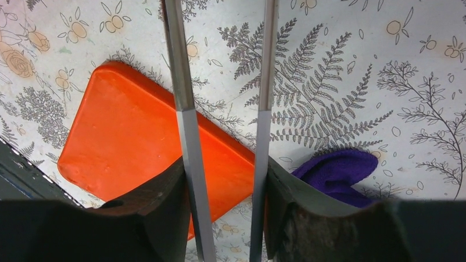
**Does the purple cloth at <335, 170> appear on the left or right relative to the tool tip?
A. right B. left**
A

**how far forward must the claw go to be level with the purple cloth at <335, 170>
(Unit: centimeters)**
2.6cm.

